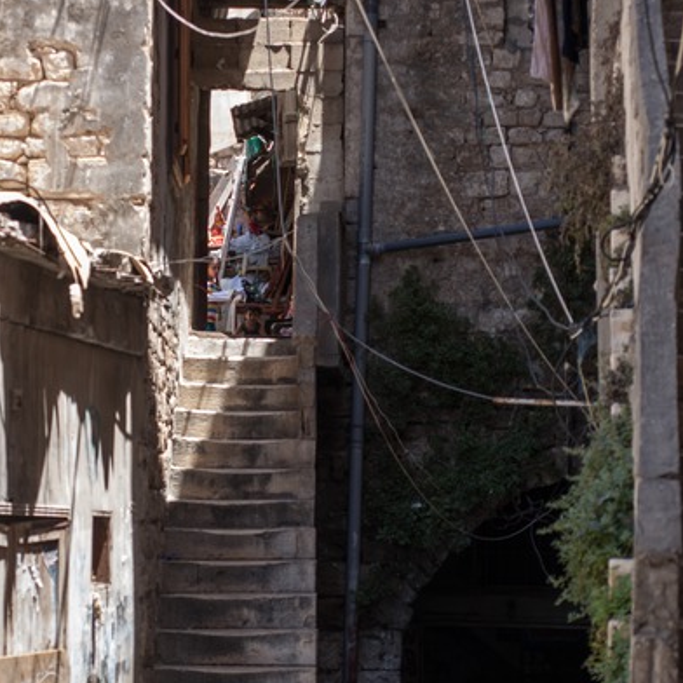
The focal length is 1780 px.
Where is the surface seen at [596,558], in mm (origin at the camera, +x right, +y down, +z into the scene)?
(1103, 936, 7683)

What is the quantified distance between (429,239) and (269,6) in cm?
462

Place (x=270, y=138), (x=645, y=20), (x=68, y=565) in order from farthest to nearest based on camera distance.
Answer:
(x=270, y=138) → (x=68, y=565) → (x=645, y=20)

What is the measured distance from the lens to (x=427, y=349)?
1451cm

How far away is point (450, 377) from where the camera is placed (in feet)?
47.5

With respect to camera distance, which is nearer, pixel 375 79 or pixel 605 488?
pixel 605 488

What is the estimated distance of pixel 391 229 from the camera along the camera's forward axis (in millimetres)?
14942

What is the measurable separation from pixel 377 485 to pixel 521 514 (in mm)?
1541

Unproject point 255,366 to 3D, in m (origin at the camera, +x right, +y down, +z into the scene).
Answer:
(-0.68, 0.20, 14.11)

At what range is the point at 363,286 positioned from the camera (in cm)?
1468

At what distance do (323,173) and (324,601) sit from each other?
368cm

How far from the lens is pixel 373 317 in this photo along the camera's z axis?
14.7 metres

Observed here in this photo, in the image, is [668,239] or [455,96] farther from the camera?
[455,96]

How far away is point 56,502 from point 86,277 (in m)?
1.28

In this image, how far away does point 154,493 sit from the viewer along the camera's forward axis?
12315 millimetres

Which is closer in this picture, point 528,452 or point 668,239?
point 668,239

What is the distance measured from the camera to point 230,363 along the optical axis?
46.3 feet

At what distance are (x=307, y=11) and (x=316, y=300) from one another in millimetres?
5428

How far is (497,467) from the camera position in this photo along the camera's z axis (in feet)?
46.6

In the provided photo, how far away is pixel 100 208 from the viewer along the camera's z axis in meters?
11.7

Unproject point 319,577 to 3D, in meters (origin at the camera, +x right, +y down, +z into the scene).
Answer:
(-0.17, 1.90, 14.30)

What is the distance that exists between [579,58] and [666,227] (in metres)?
4.35

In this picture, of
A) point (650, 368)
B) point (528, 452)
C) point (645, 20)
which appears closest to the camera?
point (650, 368)
